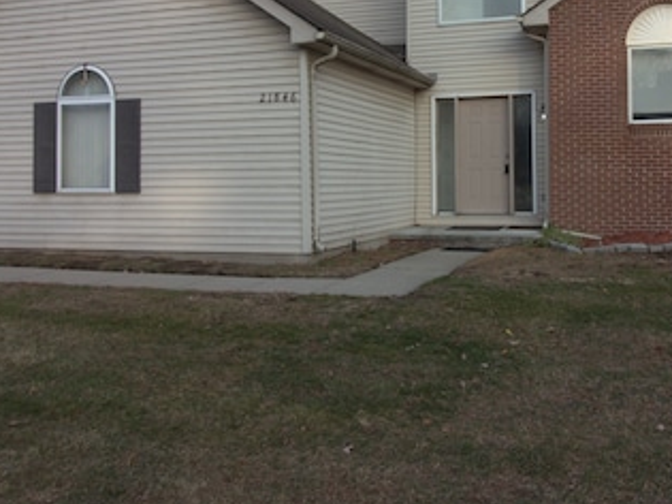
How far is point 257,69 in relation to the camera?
1034cm

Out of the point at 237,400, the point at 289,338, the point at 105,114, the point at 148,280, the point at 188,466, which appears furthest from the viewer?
the point at 105,114

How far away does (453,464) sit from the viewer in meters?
3.86

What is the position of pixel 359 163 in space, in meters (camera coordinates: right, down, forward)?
(0.36, -1.34, 11.43)

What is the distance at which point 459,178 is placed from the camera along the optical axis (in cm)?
1322

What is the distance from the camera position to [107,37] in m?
11.4

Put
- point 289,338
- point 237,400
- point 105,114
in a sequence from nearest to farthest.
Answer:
1. point 237,400
2. point 289,338
3. point 105,114

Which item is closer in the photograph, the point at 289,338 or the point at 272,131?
the point at 289,338

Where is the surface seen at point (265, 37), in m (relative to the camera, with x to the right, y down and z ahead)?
(-0.94, -2.89, 10.24)

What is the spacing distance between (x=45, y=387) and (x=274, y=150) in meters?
5.39

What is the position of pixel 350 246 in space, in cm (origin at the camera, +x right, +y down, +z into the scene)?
(24, -9, 1125)

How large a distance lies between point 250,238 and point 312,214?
0.95 metres

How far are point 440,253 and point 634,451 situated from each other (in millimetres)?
7471

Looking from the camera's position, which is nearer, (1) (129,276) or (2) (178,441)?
(2) (178,441)

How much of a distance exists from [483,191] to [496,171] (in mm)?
408

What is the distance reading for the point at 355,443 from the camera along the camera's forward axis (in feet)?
13.9

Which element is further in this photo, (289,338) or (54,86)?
(54,86)

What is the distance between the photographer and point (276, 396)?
5.03m

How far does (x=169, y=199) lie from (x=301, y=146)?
2.25m

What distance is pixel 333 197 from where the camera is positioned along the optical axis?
10.7m

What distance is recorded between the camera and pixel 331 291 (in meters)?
8.16

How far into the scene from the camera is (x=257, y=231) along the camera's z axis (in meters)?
10.5

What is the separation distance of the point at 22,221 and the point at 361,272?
5761 mm
